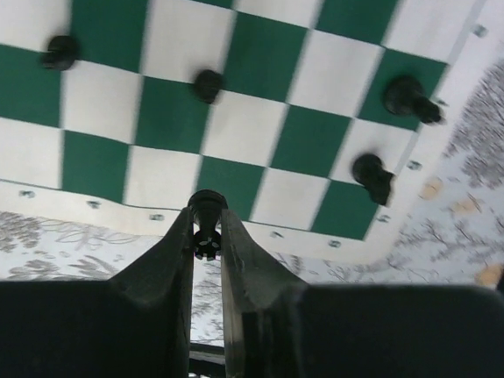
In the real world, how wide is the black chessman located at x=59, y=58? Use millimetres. 15 millimetres.
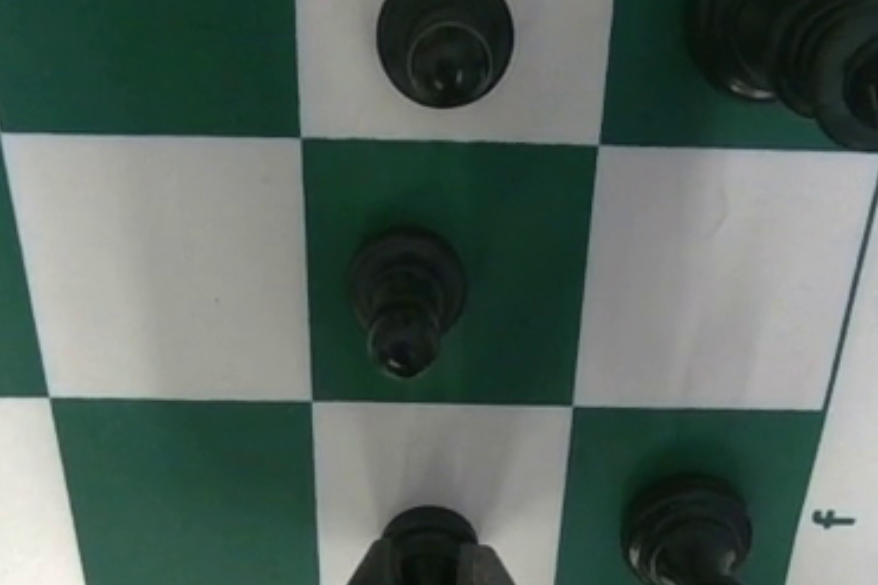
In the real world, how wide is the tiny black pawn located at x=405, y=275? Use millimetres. 15 millimetres.
